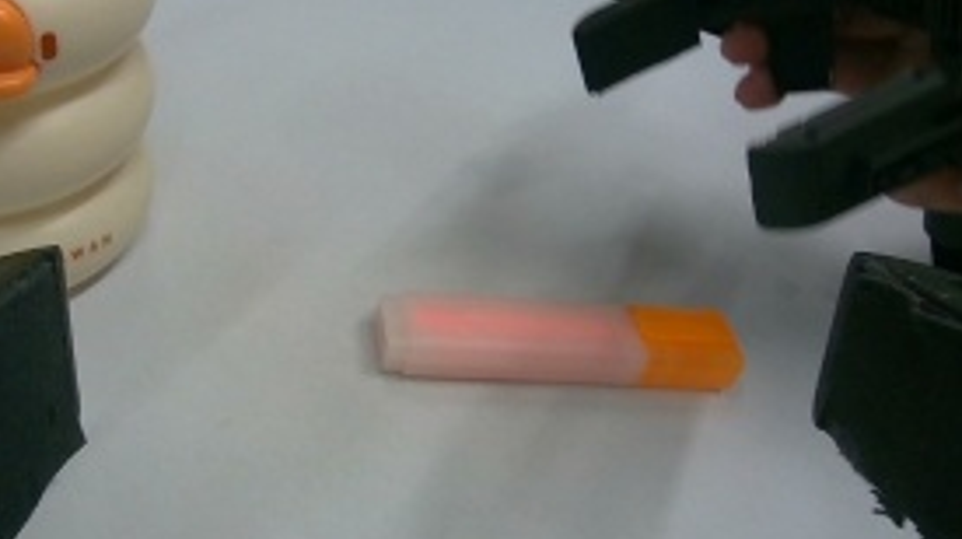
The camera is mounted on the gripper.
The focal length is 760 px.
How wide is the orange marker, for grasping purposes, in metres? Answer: 0.024 metres
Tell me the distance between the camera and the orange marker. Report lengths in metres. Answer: 0.221 metres
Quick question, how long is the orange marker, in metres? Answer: 0.114 metres
